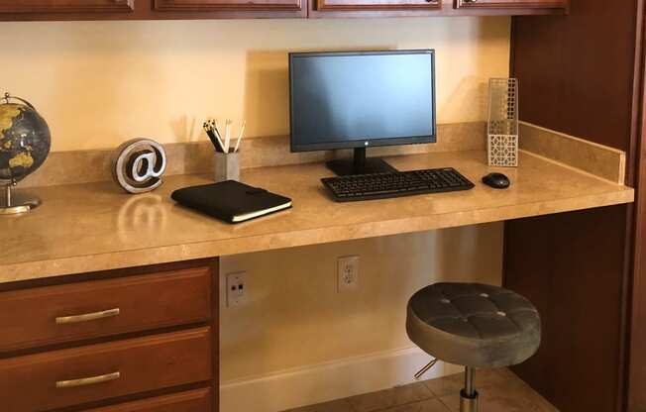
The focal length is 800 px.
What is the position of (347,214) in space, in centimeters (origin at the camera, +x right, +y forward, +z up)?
(6, 206, -2)

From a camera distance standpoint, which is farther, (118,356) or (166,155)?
(166,155)

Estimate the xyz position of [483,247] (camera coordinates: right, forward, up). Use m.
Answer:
(0.58, 2.90, -0.15)

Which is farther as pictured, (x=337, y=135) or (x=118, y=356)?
(x=337, y=135)

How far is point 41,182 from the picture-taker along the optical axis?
2285mm

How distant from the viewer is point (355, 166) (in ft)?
8.21

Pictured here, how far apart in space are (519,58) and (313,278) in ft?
3.37

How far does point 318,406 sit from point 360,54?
3.94 ft

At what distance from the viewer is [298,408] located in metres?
2.73

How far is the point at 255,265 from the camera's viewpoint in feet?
8.38

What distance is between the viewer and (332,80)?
2424 mm

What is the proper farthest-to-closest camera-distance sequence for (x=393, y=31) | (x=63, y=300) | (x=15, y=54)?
(x=393, y=31), (x=15, y=54), (x=63, y=300)

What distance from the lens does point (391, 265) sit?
9.09 ft

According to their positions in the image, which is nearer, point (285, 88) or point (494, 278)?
point (285, 88)

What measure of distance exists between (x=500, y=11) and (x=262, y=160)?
862 mm

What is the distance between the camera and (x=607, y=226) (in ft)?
7.87

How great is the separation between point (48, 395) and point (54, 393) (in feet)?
0.05

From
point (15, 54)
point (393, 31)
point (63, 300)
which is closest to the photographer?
point (63, 300)

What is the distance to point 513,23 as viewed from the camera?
9.00 ft

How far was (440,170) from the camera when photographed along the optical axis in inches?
93.3

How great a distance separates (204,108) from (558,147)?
113 cm

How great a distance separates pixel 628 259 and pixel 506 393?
74 cm

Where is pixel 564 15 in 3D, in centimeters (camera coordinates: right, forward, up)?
(75, 248, 59)
